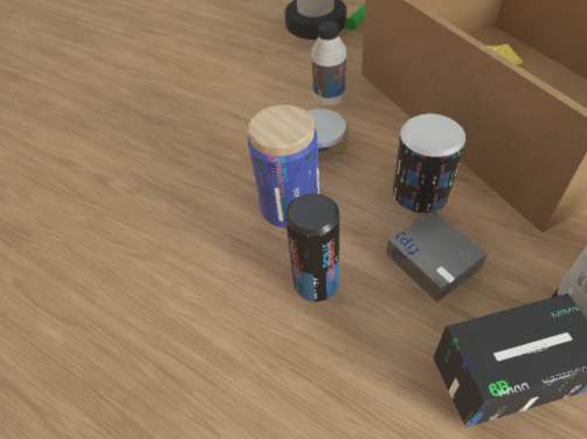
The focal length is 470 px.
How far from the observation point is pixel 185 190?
66.5cm

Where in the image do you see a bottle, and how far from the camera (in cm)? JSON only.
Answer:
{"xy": [329, 65], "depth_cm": 70.5}

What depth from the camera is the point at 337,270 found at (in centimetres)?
51.4

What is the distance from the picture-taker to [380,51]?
728 mm

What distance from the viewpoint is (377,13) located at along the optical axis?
693 millimetres

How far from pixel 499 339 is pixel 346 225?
0.24 metres

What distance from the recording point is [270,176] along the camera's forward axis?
533 mm

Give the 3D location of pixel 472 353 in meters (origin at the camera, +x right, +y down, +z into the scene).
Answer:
(0.157, 0.117, 0.419)

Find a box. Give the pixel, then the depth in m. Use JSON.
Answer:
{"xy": [520, 359], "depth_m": 0.413}

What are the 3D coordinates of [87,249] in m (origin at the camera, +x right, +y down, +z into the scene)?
(-0.269, 0.038, 0.611)

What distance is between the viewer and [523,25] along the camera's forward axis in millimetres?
817

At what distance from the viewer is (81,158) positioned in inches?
28.46

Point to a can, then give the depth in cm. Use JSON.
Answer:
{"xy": [427, 162], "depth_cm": 53.7}

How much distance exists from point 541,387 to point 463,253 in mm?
166

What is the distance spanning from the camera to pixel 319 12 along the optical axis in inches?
34.30
